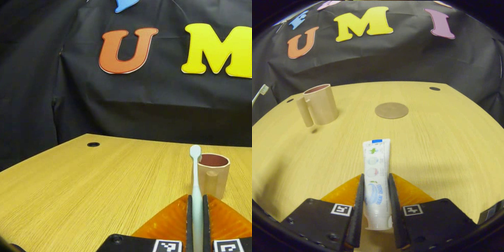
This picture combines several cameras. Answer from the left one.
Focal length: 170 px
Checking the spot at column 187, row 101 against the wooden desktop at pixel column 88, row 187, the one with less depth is the wooden desktop at pixel column 88, row 187.
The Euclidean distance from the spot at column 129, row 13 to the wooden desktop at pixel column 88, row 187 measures 93.0 cm.
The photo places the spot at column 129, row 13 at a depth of 72.5 cm.
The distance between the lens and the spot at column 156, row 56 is 67.7 cm.
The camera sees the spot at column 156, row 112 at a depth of 69.9 cm.
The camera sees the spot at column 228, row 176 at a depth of 34.9 cm.
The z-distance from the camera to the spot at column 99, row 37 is 79.0 cm.
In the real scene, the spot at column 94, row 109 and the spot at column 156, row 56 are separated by 40.6 cm, point to point.
